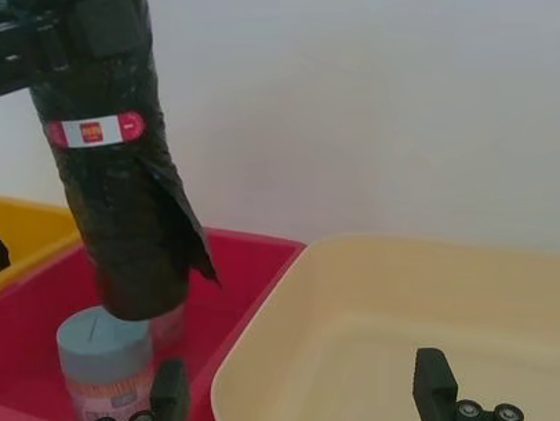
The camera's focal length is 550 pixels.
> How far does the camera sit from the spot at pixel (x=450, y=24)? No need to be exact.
17in
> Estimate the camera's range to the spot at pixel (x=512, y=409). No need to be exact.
6in
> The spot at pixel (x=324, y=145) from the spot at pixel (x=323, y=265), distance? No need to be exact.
5in
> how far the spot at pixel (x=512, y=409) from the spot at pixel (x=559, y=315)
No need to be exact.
12in
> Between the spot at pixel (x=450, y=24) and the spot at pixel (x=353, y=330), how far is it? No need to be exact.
10in
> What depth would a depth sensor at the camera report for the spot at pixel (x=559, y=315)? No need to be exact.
16in
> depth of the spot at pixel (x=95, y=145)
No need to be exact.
8in
